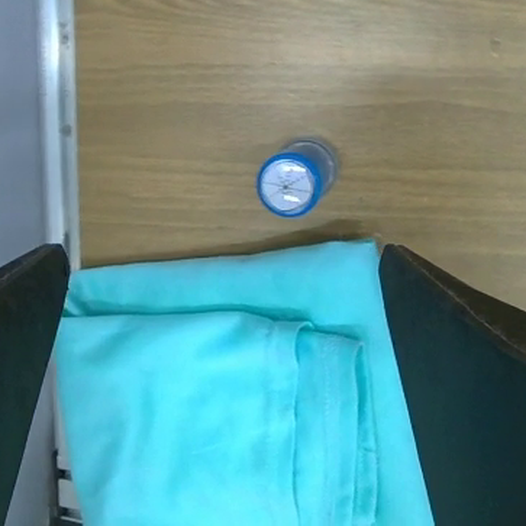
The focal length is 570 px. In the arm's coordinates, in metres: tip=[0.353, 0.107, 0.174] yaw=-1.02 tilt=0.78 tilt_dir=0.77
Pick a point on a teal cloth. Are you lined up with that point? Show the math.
Teal cloth: pixel (231, 391)
Where the gripper would land if lowered vertically: (278, 204)
Error right in the picture ~ -0.033 m
Error up in the picture ~ -0.109 m
Picture right, in the arm's axes = (cos(yaw), sin(yaw)) = (cos(-1.02), sin(-1.02)) = (0.523, -0.852)
Picture up, in the arm's axes = (-sin(yaw), cos(yaw)) = (0.852, 0.523)
Move = error right * picture right + error up * picture up = -0.033 * (0.523, -0.852) + (-0.109) * (0.852, 0.523) = (-0.110, -0.029) m
New position = tip + move = (0.353, 0.107) + (-0.110, -0.029) = (0.243, 0.078) m
Length of the move = sqrt((-0.110)**2 + (-0.029)**2) = 0.114 m
Lined up (within 0.02 m)? 0.114 >= 0.02, so no
